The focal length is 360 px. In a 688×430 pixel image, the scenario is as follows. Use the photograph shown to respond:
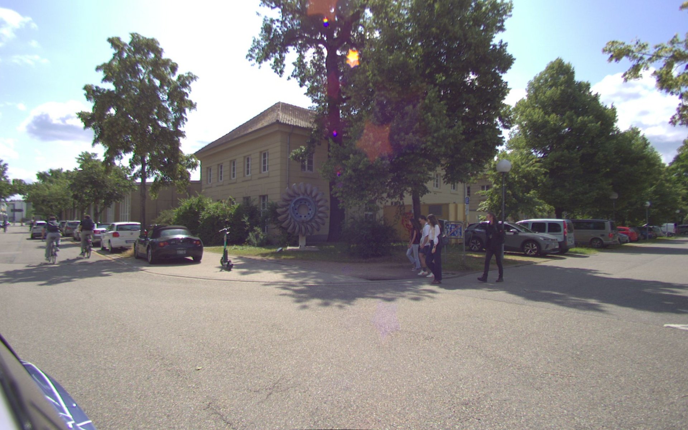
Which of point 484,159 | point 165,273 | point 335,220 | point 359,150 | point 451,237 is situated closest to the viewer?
point 451,237

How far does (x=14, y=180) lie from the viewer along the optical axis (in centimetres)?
5071

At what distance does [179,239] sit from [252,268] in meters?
3.01

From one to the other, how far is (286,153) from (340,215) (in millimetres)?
5530

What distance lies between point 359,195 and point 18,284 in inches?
396

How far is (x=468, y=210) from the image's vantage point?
22140mm

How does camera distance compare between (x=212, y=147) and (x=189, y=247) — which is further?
(x=212, y=147)

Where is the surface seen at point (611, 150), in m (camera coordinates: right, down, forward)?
(19.30, -4.34, 25.33)

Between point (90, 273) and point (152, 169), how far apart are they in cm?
624

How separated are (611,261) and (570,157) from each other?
13436 mm

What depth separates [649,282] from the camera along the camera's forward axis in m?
8.81

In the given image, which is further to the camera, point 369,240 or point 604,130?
point 604,130

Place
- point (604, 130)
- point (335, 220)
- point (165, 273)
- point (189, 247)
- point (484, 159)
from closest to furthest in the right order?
point (165, 273) → point (189, 247) → point (484, 159) → point (335, 220) → point (604, 130)

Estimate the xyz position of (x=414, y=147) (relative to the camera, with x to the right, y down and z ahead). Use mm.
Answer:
(2724, -2335, 12945)

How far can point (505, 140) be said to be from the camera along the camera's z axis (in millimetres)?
14744

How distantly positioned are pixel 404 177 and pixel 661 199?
45.0 meters

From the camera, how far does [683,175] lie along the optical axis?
7207 centimetres

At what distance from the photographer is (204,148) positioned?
34.7 metres

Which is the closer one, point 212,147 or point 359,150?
point 359,150

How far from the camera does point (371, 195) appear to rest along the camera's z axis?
1296 cm

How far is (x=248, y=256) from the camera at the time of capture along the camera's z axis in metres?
15.2

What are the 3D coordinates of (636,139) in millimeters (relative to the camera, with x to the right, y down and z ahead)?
(21242, -5134, 25485)

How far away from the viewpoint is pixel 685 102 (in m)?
7.67
